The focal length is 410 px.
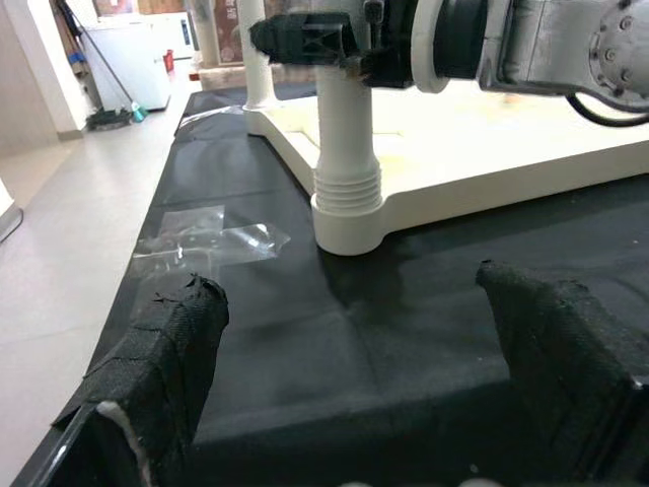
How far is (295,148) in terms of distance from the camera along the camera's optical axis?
40.1cm

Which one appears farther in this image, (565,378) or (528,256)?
(528,256)

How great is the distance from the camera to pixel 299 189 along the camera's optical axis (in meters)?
0.402

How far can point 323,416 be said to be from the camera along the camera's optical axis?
19.5 centimetres

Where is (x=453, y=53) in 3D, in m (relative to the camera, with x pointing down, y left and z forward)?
(-0.093, -0.061, 0.197)

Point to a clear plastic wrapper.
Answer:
[208,240]

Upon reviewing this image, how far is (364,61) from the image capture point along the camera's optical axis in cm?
21.3

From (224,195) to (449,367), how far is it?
0.277 m

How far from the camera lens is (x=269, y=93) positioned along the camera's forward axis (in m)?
0.540

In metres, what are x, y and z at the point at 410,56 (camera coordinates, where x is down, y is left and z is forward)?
(-0.096, -0.042, 0.207)

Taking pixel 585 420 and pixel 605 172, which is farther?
pixel 605 172

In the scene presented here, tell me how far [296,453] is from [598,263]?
0.229 m

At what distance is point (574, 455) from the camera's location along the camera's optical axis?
69mm

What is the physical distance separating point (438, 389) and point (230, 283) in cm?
15.2

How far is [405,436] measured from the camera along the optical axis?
0.189m

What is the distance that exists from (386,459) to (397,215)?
0.179 m

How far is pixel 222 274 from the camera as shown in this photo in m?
0.292
